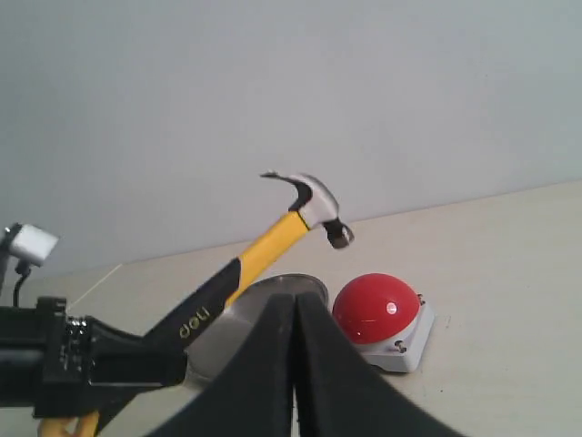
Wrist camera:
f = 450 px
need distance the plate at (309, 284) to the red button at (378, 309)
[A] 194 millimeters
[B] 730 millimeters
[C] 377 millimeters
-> A
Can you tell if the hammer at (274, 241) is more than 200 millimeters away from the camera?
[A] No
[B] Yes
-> B
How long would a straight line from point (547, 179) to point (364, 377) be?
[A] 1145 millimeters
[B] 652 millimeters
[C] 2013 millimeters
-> B
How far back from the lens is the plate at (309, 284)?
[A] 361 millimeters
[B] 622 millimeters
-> B
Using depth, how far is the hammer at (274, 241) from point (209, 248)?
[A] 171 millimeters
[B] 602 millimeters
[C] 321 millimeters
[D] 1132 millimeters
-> B
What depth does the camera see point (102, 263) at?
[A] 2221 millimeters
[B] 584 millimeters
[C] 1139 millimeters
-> C
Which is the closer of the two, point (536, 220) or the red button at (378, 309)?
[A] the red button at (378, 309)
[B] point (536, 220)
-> A
